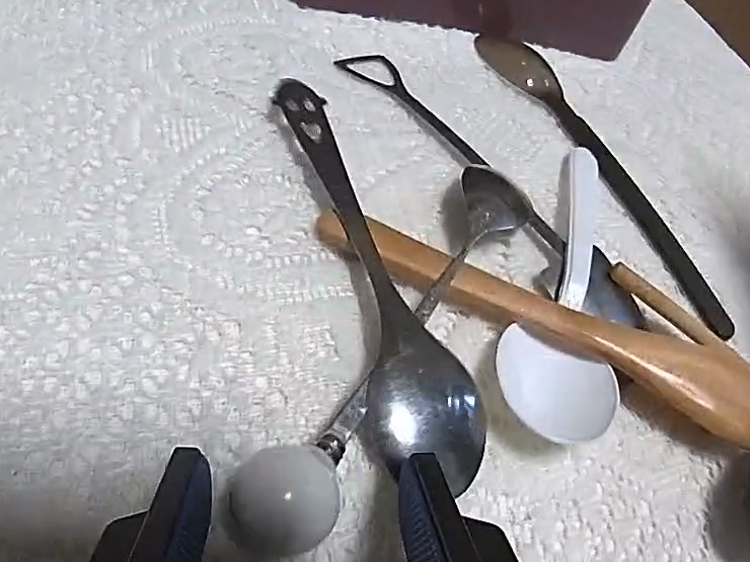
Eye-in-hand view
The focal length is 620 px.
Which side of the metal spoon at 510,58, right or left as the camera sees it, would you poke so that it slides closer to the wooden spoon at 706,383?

Left.

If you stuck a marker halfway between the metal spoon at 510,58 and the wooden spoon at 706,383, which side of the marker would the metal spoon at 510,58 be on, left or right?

Left.

